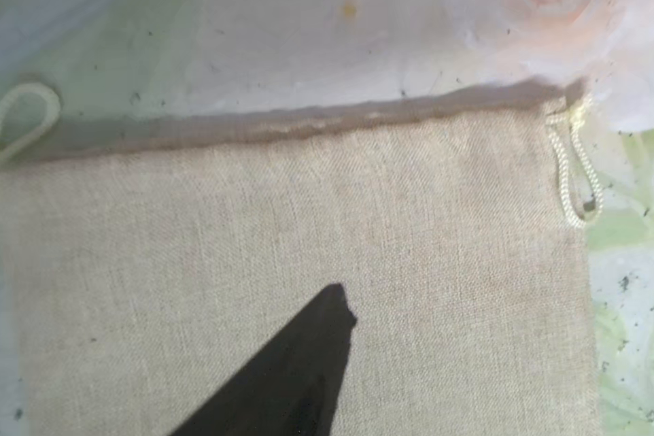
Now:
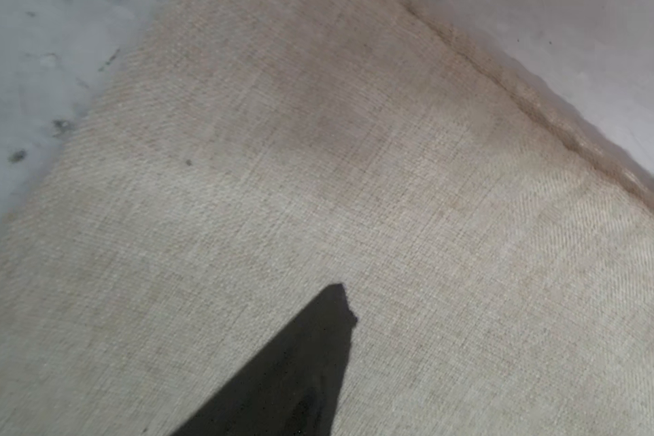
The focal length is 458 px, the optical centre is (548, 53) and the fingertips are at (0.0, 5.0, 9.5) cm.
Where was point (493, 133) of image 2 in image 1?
[249, 171]
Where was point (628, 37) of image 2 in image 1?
[306, 35]
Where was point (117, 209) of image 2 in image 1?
[82, 396]
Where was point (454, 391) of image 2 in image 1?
[381, 334]
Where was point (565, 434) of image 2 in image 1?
[472, 300]
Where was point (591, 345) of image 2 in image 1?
[451, 234]
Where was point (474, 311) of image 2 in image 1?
[352, 277]
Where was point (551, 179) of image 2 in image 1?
[310, 164]
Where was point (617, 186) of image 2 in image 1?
[356, 131]
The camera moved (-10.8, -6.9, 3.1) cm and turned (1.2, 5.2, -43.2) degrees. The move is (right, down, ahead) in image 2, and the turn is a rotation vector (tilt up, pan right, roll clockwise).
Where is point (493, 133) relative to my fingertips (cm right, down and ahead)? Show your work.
Same point in image 1: (249, 171)
Lens distortion: small
Corrected for the turn = (249, 171) rotated by (-1.2, -5.2, 43.2) degrees = (185, -81)
Parallax in x = 185 - 493 = -308 px
Pixels from centre = 185 - 548 = -363 px
Depth = (focal length * move right - pixels from centre * move ahead) / parallax = (458 * (-10.8) - (-363) * 3.1) / (-308) = (-4946.4 - (-1125.3)) / (-308) = -3821.1 / (-308) = 12.4 cm
Right of the camera ~ -1.5 cm
Down from the camera ~ 2.0 cm
Offset = (right, down, depth) - fingertips = (-1.5, 2.0, 12.4) - (0.0, 5.0, 9.5) = (-1.5, -3.0, 2.9) cm
Between the fingers? no
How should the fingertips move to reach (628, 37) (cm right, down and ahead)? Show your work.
Same point in image 1: (306, 35)
Lens distortion: small
Corrected for the turn = (306, 35) rotated by (-1.2, -5.2, 43.2) degrees = (335, -140)
Parallax in x = 335 - 628 = -293 px
Pixels from centre = 335 - 548 = -213 px
Depth = (focal length * move right - pixels from centre * move ahead) / parallax = (458 * (-10.8) - (-213) * 3.1) / (-293) = (-4946.4 - (-660.3)) / (-293) = -4286.1 / (-293) = 14.6 cm
Right of the camera = (x - centre x) * depth / focal length = (628 - 548) * 14.6 / 458 = 2.6 cm
Down from the camera = (y - centre y) * depth / focal length = (37 - 53) * 14.6 / 458 = -0.5 cm
Offset = (right, down, depth) - fingertips = (2.6, -0.5, 14.6) - (0.0, 5.0, 9.5) = (2.6, -5.5, 5.1) cm
Between the fingers? no
